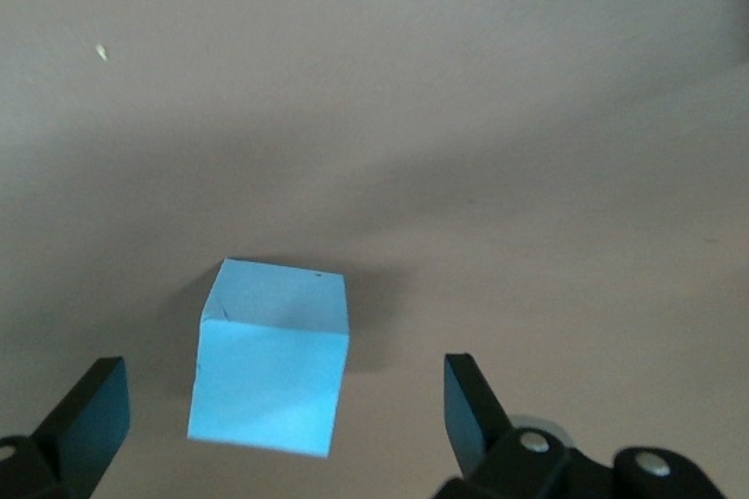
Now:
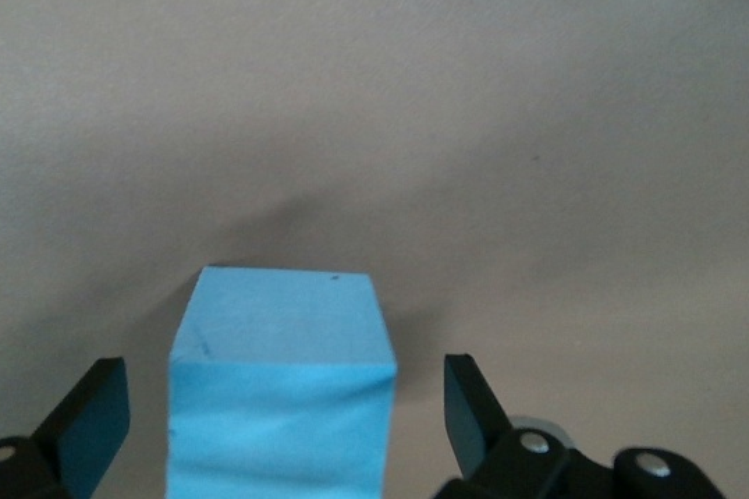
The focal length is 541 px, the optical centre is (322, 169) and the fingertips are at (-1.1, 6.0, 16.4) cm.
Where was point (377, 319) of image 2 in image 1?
[344, 305]
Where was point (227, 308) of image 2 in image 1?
[240, 289]
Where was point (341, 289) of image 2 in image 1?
[322, 283]
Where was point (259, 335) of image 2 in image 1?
[262, 308]
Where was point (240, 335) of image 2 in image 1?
[248, 307]
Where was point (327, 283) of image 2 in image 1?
[312, 278]
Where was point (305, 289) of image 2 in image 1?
[296, 281]
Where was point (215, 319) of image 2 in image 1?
[232, 295]
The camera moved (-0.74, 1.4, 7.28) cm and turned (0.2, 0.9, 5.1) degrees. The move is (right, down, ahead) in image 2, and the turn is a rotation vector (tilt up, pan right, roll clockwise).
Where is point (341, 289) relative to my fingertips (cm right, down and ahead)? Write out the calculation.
Same point in image 1: (322, 283)
Lens distortion: small, but the shift is too small to rely on once the turn is undone
Depth ≈ 18.0 cm
Right of the camera = (x − centre x) × depth ÷ focal length = (341 − 322) × 18.0 ÷ 541 = 0.6 cm
Down from the camera = (y − centre y) × depth ÷ focal length = (289 − 169) × 18.0 ÷ 541 = 4.0 cm
From the fingertips = (right, down, depth) − fingertips = (0.6, 4.0, 18.0) − (-1.1, 6.0, 16.4) = (1.7, -2.0, 1.6) cm
Between the fingers? no
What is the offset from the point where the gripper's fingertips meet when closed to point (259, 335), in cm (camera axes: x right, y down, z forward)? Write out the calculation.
Same point in image 1: (262, 308)
Lens distortion: small
Without the rotation = (262, 308) rotated by (-0.2, -0.9, -5.1) degrees = (266, 315)
Parallax in y = 315 − 335 = -20 px
Pixels from centre = 315 − 169 = 146 px
Depth = (focal length × move down − pixels from centre × move ahead) ÷ parallax = (541 × 1.4 − 146 × 7.28) ÷ (-20) = (757.4 − 1062.88) ÷ (-20) = -305.48 ÷ (-20) = 15.3 cm
Right of the camera = (x − centre x) × depth ÷ focal length = (259 − 322) × 15.3 ÷ 541 = -1.8 cm
Down from the camera = (y − centre y) × depth ÷ focal length = (335 − 169) × 15.3 ÷ 541 = 4.7 cm
From the fingertips = (right, down, depth) − fingertips = (-1.8, 4.7, 15.3) − (-1.1, 6.0, 16.4) = (-0.7, -1.3, -1.1) cm
Between the fingers? maybe
